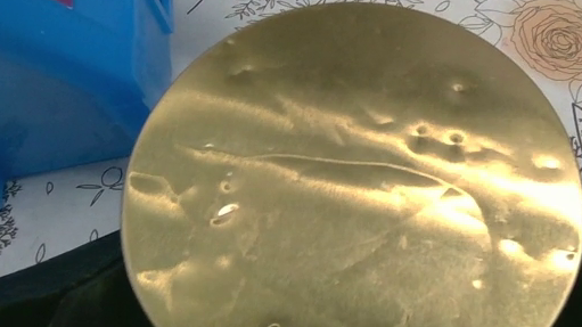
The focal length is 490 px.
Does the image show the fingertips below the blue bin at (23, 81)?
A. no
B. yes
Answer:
B.
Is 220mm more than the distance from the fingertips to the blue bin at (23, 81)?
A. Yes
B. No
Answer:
A.
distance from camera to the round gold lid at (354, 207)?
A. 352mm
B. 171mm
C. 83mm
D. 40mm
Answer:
C.
